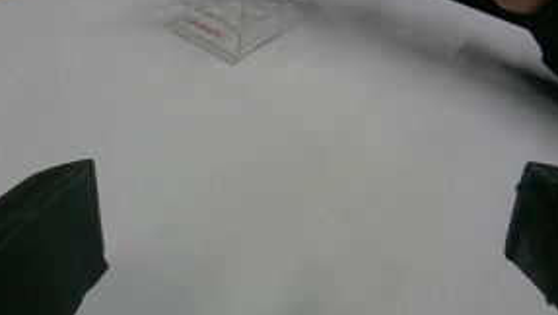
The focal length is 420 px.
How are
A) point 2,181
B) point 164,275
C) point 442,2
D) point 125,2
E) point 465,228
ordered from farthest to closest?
point 442,2
point 125,2
point 465,228
point 2,181
point 164,275

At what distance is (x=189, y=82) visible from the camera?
0.327 meters

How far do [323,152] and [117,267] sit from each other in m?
0.155

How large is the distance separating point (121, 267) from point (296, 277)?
9.1cm

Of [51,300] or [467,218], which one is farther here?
[467,218]

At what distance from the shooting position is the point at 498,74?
41.7 cm

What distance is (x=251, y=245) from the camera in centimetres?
23.6

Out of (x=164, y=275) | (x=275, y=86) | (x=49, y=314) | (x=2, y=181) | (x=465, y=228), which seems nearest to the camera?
(x=49, y=314)

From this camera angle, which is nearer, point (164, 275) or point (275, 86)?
point (164, 275)

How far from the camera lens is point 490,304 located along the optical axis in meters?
0.235

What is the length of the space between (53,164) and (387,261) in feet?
0.677

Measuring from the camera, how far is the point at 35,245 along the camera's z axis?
0.066m

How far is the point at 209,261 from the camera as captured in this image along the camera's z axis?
0.224 m

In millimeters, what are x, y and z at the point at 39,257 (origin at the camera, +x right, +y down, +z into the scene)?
(-39, 16, 67)

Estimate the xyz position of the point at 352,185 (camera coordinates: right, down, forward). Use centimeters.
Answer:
(4.9, 1.9, 28.2)

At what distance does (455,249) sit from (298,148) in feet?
0.390

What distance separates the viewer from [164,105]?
30.4cm

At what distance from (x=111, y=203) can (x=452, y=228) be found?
0.684ft

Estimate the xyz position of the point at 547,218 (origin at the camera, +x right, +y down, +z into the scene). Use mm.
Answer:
(48, 11, 77)

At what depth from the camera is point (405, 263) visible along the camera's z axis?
24.5 cm

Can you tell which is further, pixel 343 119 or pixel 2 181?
pixel 343 119

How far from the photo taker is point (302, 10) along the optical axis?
443 mm

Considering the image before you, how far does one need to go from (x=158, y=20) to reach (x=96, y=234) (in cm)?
34.1
